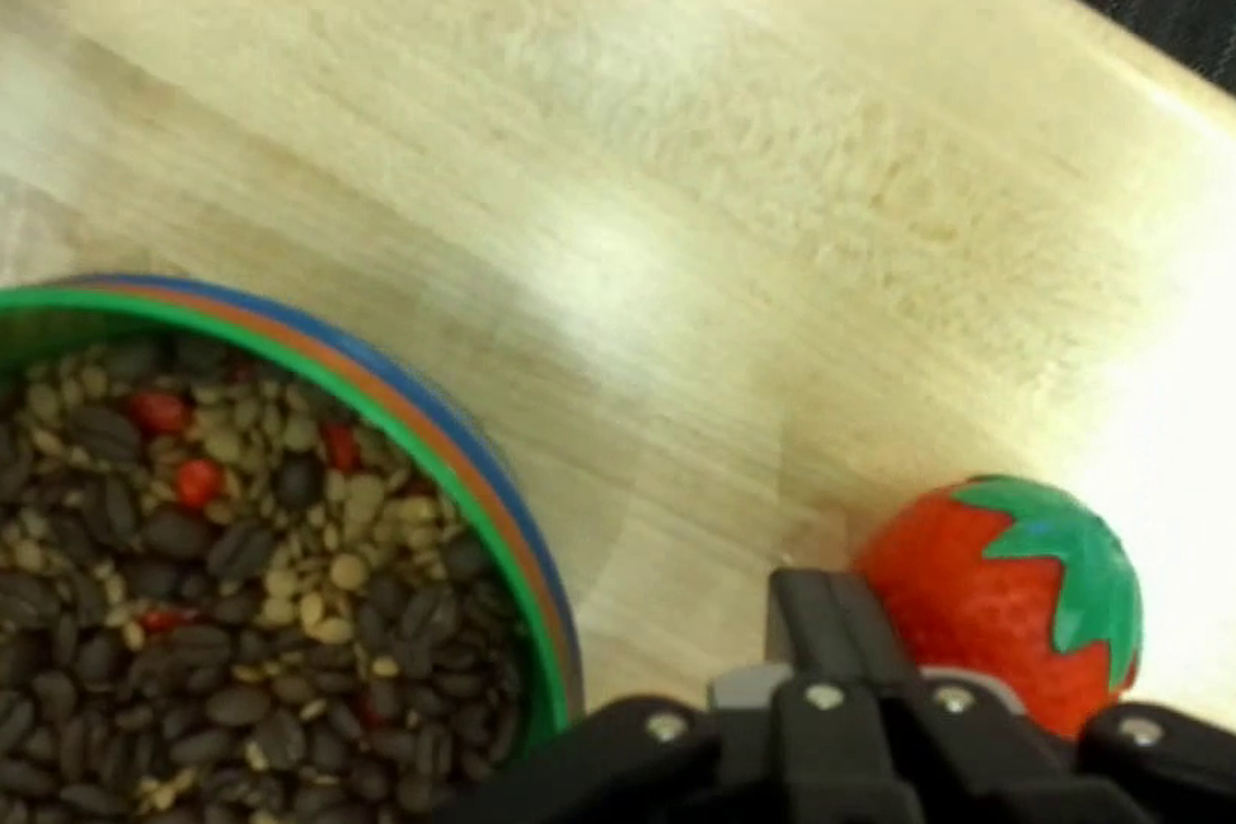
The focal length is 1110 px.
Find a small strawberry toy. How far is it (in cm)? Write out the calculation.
Location: (998, 572)
Endpoints: (887, 524), (1137, 651)
Size in the image = sqrt((1137 - 887)^2 + (651 - 524)^2) = 280 px
Physical size ≈ 4.0 cm
Distance = focal length * physical size / size in the image = 1110 * 4.0 / 280 = 15.9 cm
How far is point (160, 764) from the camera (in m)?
0.182
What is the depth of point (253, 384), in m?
0.164
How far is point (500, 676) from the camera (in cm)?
16.9
